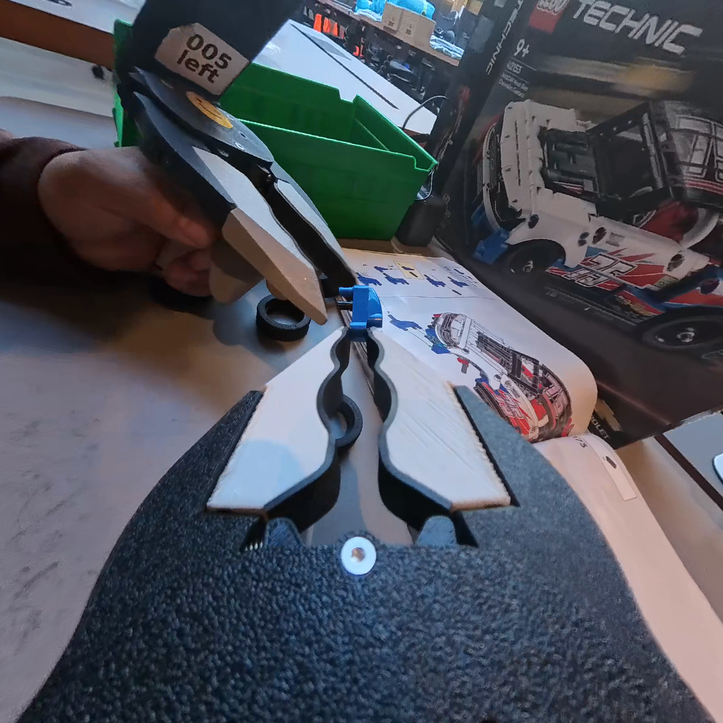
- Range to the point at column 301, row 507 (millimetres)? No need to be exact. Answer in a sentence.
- From where the picture was taken, the point at column 301, row 507 is about 67 mm away.
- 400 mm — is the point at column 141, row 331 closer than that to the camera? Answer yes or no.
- Yes
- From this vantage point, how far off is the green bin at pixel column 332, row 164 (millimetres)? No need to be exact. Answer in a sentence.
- In camera coordinates, the green bin at pixel column 332, row 164 has a depth of 287 mm.
